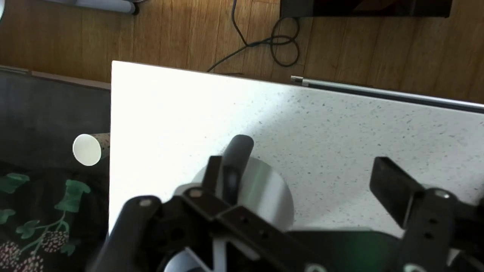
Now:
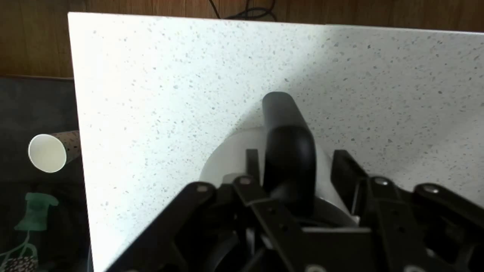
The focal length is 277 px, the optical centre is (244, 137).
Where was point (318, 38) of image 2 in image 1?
[285, 95]
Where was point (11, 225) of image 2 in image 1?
[52, 204]
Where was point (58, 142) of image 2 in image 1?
[96, 142]
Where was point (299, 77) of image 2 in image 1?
[270, 121]
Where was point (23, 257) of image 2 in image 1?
[58, 232]
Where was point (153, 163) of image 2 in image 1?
[159, 172]
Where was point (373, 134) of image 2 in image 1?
[325, 171]
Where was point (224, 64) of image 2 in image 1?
[215, 106]
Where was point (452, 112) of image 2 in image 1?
hidden
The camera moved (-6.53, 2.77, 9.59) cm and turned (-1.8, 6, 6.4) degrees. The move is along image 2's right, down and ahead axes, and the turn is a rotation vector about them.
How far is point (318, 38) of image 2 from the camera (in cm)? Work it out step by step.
Same point in image 1: (285, 95)
Lens distortion: small
Without the rotation = (285, 95) rotated by (1.8, -6, -6.4) degrees = (251, 84)
Parallax in x = 251 − 318 = -67 px
Pixels from centre = 251 − 244 = 7 px
Depth = (focal length × move right − pixels from centre × move ahead) ÷ parallax = (277 × (-6.53) − 7 × 9.59) ÷ (-67) = (-1808.81 − 67.13) ÷ (-67) = -1875.94 ÷ (-67) = 28.0 cm
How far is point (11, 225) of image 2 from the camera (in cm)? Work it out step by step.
Same point in image 1: (52, 204)
Lens distortion: small
Without the rotation = (52, 204) rotated by (1.8, -6, -6.4) degrees = (17, 224)
Parallax in x = 17 − 11 = 6 px, too small to triangulate
Depth ≈ 65.8 cm
